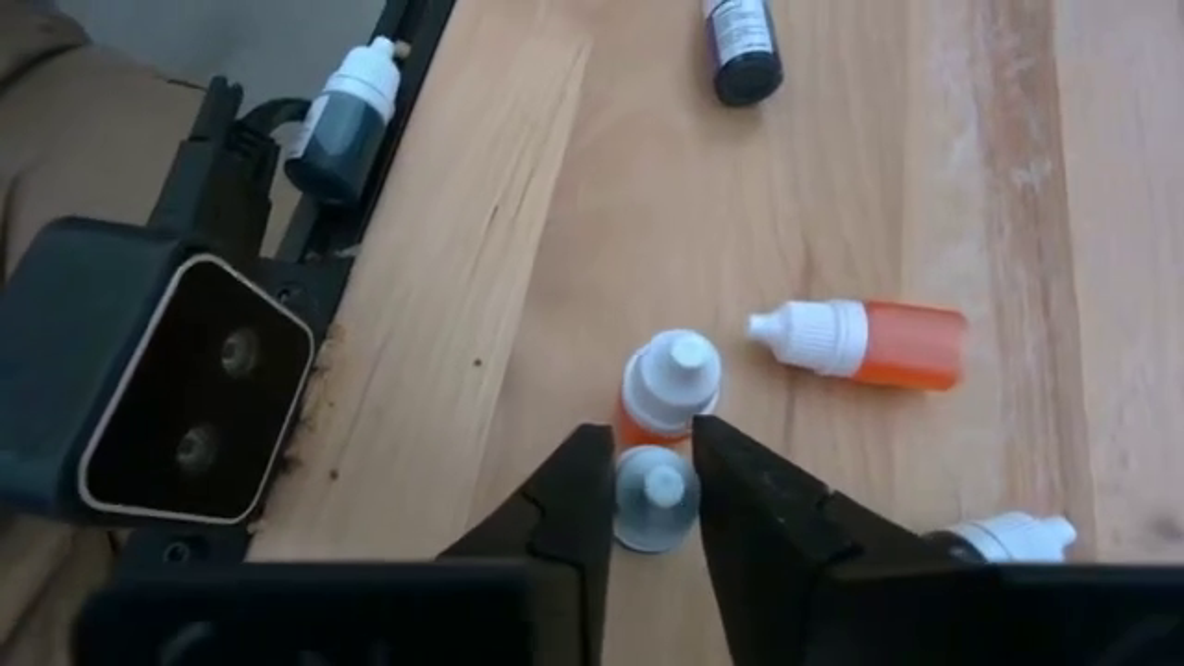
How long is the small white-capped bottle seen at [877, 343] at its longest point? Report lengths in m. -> 0.047 metres
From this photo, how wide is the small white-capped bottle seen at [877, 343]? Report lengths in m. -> 0.017 metres
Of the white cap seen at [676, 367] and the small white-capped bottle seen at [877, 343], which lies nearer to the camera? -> the white cap
